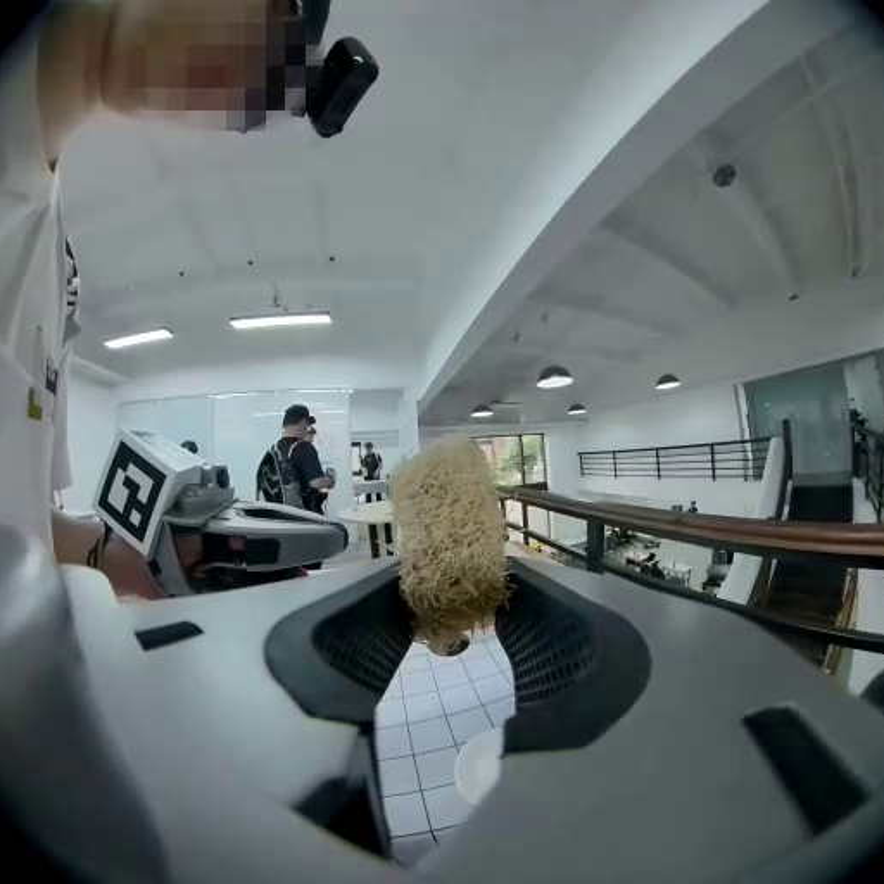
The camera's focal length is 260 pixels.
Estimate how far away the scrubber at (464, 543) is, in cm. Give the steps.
Actual size: about 4.2 cm
Edge pixels: (397, 551), (507, 539)
Size in the image = sqrt((507 - 397)^2 + (551 - 539)^2) = 111 px
Distance from the camera = focal length * actual size / size in the image = 260 * 4.2 / 111 = 9.8 cm
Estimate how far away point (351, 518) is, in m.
1.92
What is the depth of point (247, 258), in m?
2.20
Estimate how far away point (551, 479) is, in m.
7.32
